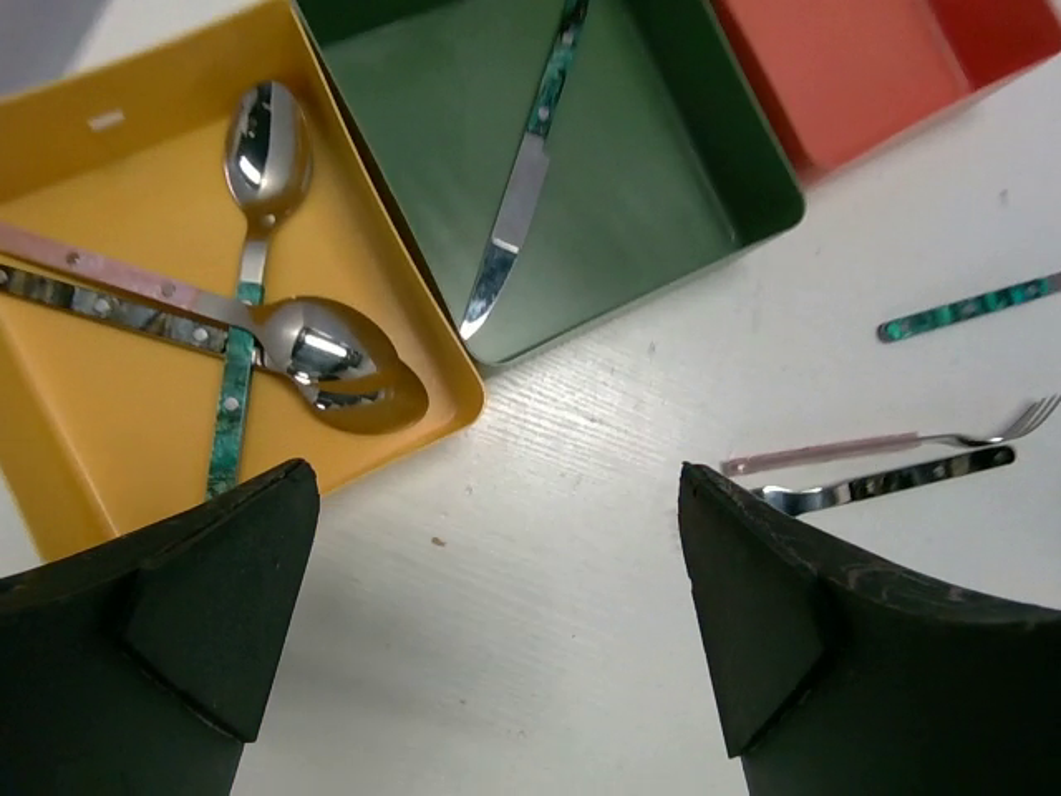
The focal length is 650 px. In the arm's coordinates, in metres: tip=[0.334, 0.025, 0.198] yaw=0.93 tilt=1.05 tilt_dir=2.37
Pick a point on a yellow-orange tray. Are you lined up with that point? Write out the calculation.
Yellow-orange tray: pixel (100, 431)
Spot straight below the gripper: (429, 492)
Gap right in the picture ≈ -0.153 m
Gap up in the picture ≈ 0.027 m
Picture right, in the arm's axes = (cos(yaw), sin(yaw)) = (cos(0.93), sin(0.93)) = (0.598, 0.802)
Picture up, in the arm's axes = (-sin(yaw), cos(yaw)) = (-0.802, 0.598)
Move = gap right * picture right + gap up * picture up = -0.153 * (0.598, 0.802) + 0.027 * (-0.802, 0.598) = (-0.113, -0.107) m
New position = tip + move = (0.334, 0.025) + (-0.113, -0.107) = (0.221, -0.082) m
Length of the move = sqrt((-0.113)^2 + (-0.107)^2) = 0.156 m
Lined up (within 0.02 m)? 0.156 >= 0.02, so no
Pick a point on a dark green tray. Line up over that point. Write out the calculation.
Dark green tray: pixel (647, 168)
Spot straight below the gripper: (429, 492)
Gap right in the picture ≈ 0.115 m
Gap up in the picture ≈ 0.178 m
Picture right, in the arm's axes = (cos(yaw), sin(yaw)) = (cos(0.93), sin(0.93)) = (0.598, 0.802)
Picture up, in the arm's axes = (-sin(yaw), cos(yaw)) = (-0.802, 0.598)
Move = gap right * picture right + gap up * picture up = 0.115 * (0.598, 0.802) + 0.178 * (-0.802, 0.598) = (-0.074, 0.199) m
New position = tip + move = (0.334, 0.025) + (-0.074, 0.199) = (0.260, 0.224) m
Length of the move = sqrt((-0.074)^2 + 0.199^2) = 0.212 m
Lined up to begin with (within 0.02 m)? 0.212 >= 0.02, so no
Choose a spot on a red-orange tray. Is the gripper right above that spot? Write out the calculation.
Red-orange tray: pixel (846, 67)
Spot straight below the gripper: (429, 492)
Gap right in the picture ≈ 0.244 m
Gap up in the picture ≈ 0.256 m
Picture right, in the arm's axes = (cos(yaw), sin(yaw)) = (cos(0.93), sin(0.93)) = (0.598, 0.802)
Picture up, in the arm's axes = (-sin(yaw), cos(yaw)) = (-0.802, 0.598)
Move = gap right * picture right + gap up * picture up = 0.244 * (0.598, 0.802) + 0.256 * (-0.802, 0.598) = (-0.059, 0.349) m
New position = tip + move = (0.334, 0.025) + (-0.059, 0.349) = (0.275, 0.374) m
Length of the move = sqrt((-0.059)^2 + 0.349^2) = 0.354 m
Lined up (within 0.02 m)? 0.354 >= 0.02, so no
